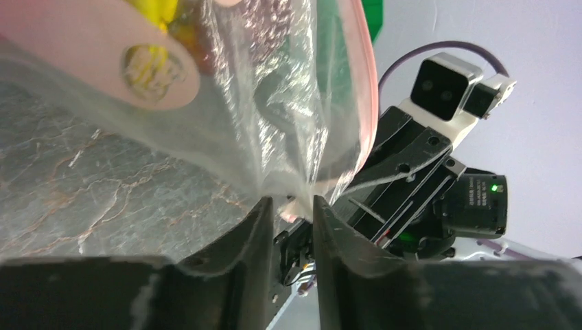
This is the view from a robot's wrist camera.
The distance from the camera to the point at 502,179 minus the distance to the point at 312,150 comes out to 11.5 cm.
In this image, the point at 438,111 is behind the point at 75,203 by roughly 7.8 cm.
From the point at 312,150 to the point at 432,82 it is 14.1 cm.
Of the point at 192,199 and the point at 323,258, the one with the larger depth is the point at 192,199.
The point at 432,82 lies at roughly 23.5 cm from the camera.
